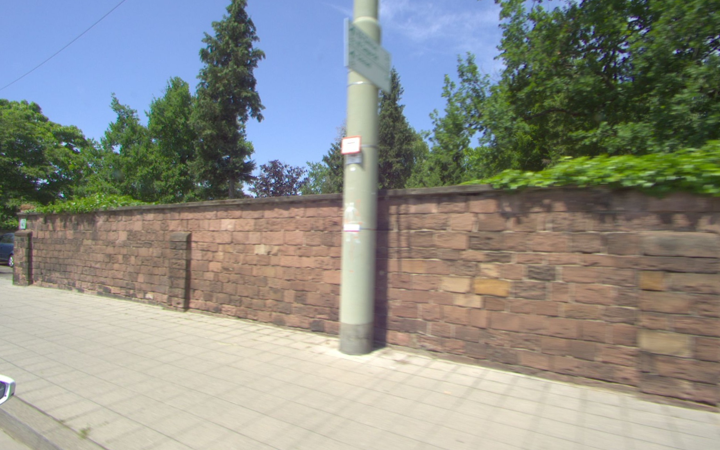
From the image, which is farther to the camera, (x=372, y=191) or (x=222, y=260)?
(x=222, y=260)

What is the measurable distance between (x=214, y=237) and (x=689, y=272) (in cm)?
643

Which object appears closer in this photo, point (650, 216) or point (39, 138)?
point (650, 216)

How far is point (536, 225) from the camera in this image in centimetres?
405

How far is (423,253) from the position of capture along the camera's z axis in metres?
4.69

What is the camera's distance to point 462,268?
174 inches

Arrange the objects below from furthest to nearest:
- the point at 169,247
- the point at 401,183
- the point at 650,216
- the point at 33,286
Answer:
the point at 401,183
the point at 33,286
the point at 169,247
the point at 650,216

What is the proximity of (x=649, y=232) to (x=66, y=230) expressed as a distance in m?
12.2

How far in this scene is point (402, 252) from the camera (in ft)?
15.9

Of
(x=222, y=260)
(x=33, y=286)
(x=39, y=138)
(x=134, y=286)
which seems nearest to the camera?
(x=222, y=260)

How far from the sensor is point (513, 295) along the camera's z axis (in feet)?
13.5

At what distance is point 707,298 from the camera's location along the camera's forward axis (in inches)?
127

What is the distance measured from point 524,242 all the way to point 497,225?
0.34 metres

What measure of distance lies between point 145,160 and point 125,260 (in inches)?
1174

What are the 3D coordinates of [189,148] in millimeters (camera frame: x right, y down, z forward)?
(-15481, -6693, 34792)

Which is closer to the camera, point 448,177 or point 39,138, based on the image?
point 448,177

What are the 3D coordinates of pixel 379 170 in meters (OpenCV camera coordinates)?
(0.24, -0.64, 4.76)

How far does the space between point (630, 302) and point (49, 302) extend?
978cm

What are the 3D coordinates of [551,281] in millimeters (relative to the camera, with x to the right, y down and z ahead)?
(1946, 553, 3924)

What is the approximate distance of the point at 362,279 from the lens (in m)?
4.55

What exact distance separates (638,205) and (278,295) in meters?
4.64

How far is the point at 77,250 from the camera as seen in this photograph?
31.5 feet

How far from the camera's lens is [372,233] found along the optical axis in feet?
15.2
